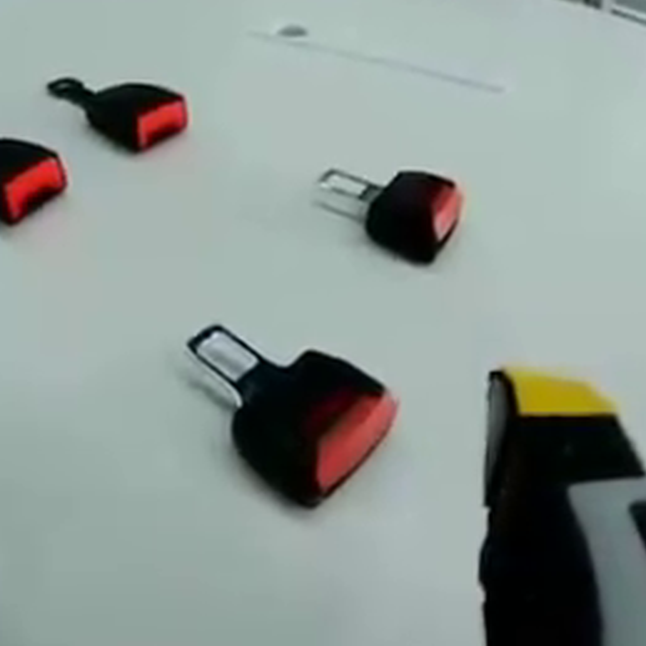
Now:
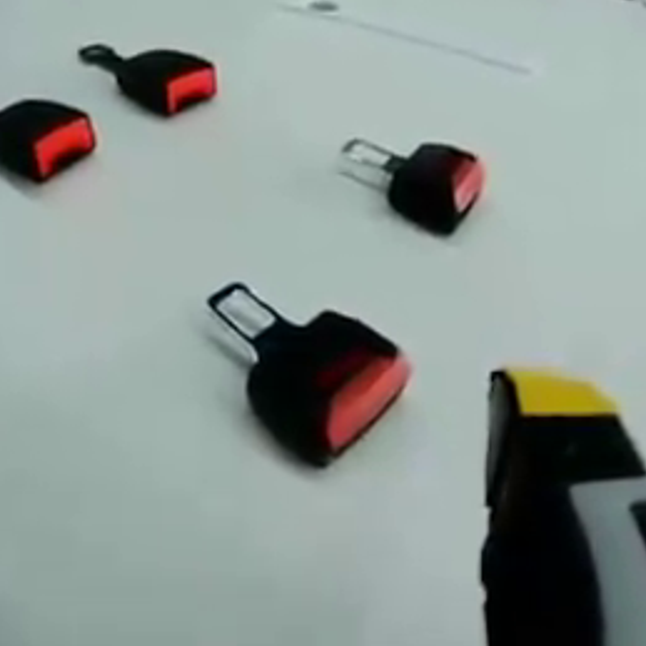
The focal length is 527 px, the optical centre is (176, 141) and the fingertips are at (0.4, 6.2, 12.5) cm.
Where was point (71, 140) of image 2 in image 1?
[41, 180]
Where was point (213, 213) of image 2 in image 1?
[188, 251]
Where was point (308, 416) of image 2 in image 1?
[295, 458]
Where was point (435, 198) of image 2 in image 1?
[414, 227]
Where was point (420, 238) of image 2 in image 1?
[399, 266]
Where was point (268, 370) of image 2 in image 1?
[252, 413]
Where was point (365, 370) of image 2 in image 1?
[351, 410]
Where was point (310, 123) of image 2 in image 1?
[283, 153]
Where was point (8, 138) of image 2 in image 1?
out of view
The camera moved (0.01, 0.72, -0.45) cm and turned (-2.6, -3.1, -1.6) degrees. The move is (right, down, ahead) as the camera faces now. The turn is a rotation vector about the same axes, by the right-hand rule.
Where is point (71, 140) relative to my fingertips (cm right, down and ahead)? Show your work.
Same point in image 1: (41, 180)
Lens distortion: too large to triangulate
Depth by eye ≈ 32.0 cm
Right of the camera = (x − centre x) × depth ÷ focal length = (71 − 176) × 32.0 ÷ 527 = -6.4 cm
Down from the camera = (y − centre y) × depth ÷ focal length = (140 − 141) × 32.0 ÷ 527 = -0.1 cm
Offset = (right, down, depth) − fingertips = (-6.4, -0.1, 32.0) − (0.4, 6.2, 12.5) = (-6.8, -6.3, 19.5) cm
Between the fingers? no
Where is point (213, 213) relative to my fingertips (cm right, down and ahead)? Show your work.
Same point in image 1: (188, 251)
Lens distortion: too large to triangulate
Depth by eye ≈ 28.6 cm
Right of the camera = (x − centre x) × depth ÷ focal length = (213 − 176) × 28.6 ÷ 527 = 2.0 cm
Down from the camera = (y − centre y) × depth ÷ focal length = (213 − 141) × 28.6 ÷ 527 = 3.9 cm
Offset = (right, down, depth) − fingertips = (2.0, 3.9, 28.6) − (0.4, 6.2, 12.5) = (1.6, -2.3, 16.1) cm
Between the fingers? no
